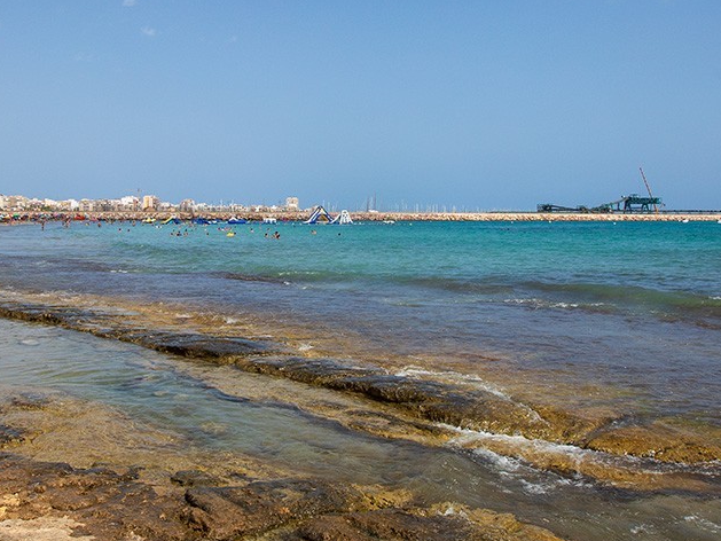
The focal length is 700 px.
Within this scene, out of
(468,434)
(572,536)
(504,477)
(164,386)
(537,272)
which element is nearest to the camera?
(572,536)

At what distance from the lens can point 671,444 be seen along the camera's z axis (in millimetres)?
8812

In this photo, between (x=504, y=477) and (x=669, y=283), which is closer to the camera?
(x=504, y=477)

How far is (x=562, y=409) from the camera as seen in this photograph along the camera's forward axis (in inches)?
403

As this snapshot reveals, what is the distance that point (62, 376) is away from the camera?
37.9 feet

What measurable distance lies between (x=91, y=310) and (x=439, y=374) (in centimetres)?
1175

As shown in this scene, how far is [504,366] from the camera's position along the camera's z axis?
13.3m

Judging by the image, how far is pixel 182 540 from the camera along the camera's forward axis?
5.58 metres

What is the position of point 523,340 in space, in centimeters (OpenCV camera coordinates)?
(367, 155, 1618)

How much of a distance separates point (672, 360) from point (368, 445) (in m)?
8.46

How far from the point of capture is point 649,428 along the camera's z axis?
938 centimetres

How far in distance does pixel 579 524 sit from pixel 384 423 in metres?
3.48

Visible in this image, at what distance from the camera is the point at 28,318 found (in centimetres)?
1781

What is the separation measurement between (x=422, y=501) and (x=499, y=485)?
101 centimetres

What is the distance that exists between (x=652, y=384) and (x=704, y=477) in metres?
4.46

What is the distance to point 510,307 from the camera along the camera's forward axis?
22238 mm

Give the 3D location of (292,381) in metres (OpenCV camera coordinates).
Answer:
(-1.15, 1.82, 11.94)

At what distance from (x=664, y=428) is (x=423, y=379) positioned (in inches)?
149

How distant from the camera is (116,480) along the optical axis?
22.4ft

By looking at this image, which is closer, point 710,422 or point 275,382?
point 710,422

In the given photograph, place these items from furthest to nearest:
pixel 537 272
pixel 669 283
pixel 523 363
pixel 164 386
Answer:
pixel 537 272
pixel 669 283
pixel 523 363
pixel 164 386

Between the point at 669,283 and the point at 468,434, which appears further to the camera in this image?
the point at 669,283

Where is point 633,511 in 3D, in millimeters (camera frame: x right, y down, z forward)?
(2503, 2193, 6785)
